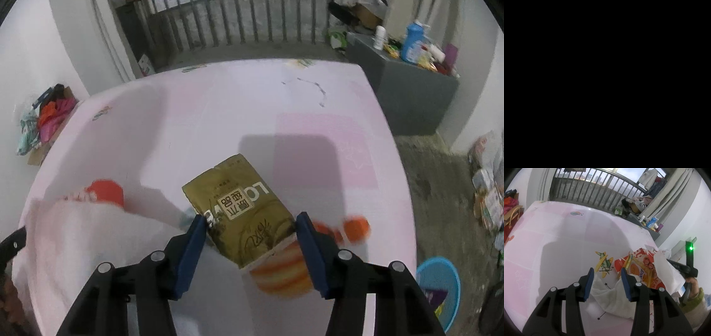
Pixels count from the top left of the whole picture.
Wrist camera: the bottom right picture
Guess how far the pink table @ (562, 235) is from the lens.
Options: 0.6 ft | 0.4 ft
0.6 ft
Would you say the railing @ (594, 193) or the spot at (663, 219) is farther from the camera?
Options: the railing @ (594, 193) | the spot at (663, 219)
the railing @ (594, 193)
Distance between the railing @ (594, 193) and the pink table @ (562, 235) please
Options: 7.0 ft | 11.0 ft
7.0 ft
Where along the depth axis is the spot at (628, 199), counting from the camera?
Options: 2.6 ft | 4.9 ft
4.9 ft
How far is it from the spot at (576, 198) over to the spot at (634, 194)?
Options: 5.4 ft | 9.9 ft
5.4 ft
Any idea how far the spot at (555, 259) is from the spot at (636, 204)?
Options: 11.5 ft | 5.4 ft | 2.5 ft
5.4 ft
